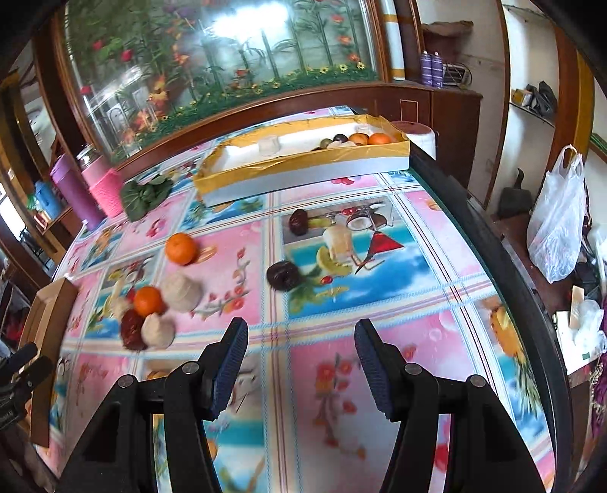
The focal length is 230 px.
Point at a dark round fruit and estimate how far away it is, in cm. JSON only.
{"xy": [283, 276], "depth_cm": 18.1}
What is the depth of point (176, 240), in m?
0.224
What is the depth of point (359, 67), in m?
0.911
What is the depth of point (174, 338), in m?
0.181
